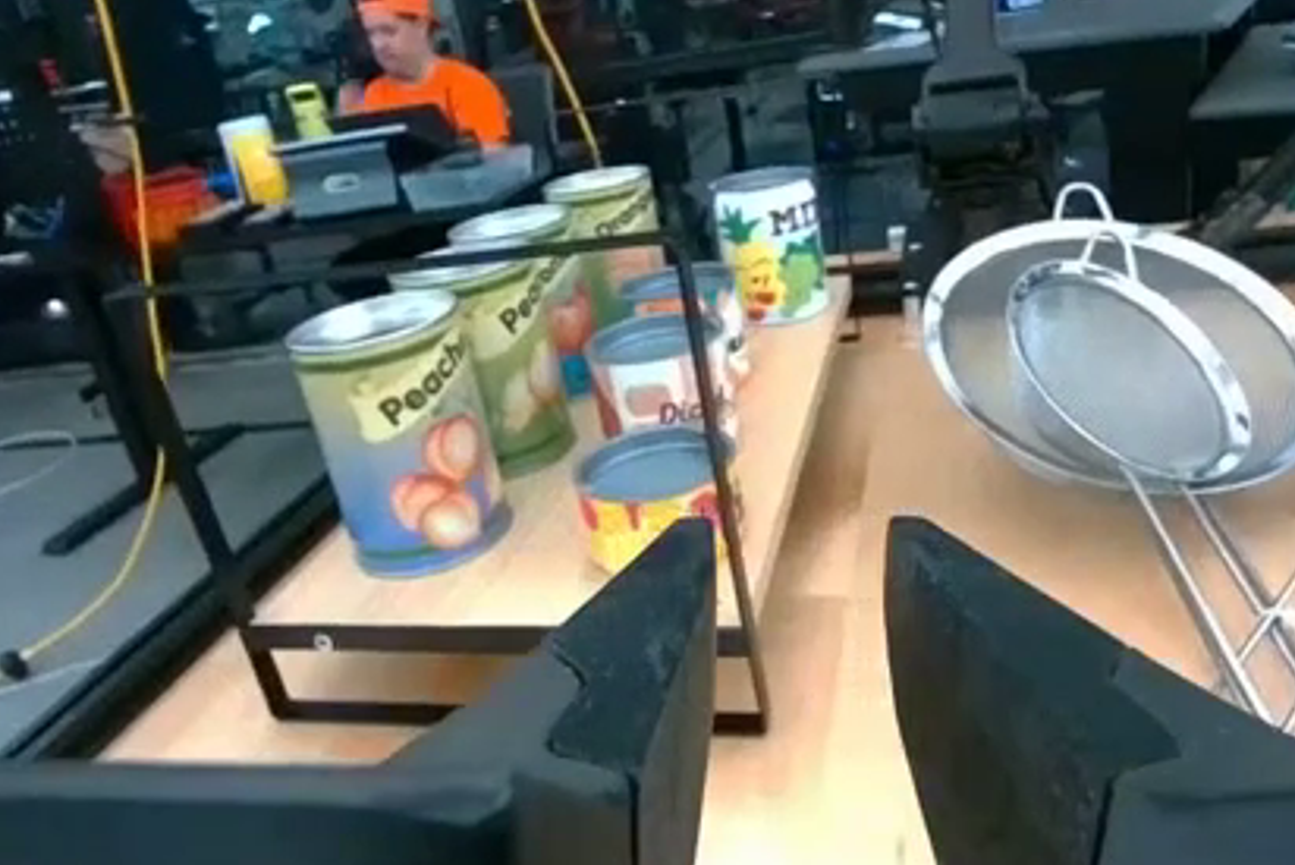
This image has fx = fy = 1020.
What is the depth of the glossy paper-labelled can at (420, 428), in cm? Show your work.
Real size ≈ 6.3 cm
Edges: (324, 460), (482, 409)
Size in the image = √((482 − 324)² + (460 − 409)²) = 166 px
Distance from the camera = focal length × real size / size in the image = 1020 × 6.3 / 166 = 38.7 cm
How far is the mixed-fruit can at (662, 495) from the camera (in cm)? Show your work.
Real size ≈ 4.9 cm
Edges: (583, 507), (714, 488)
Size in the image = √((714 − 583)² + (507 − 488)²) = 132 px
Distance from the camera = focal length × real size / size in the image = 1020 × 4.9 / 132 = 37.9 cm
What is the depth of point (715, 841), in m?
0.314
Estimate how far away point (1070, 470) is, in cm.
41.4
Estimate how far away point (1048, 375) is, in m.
0.434
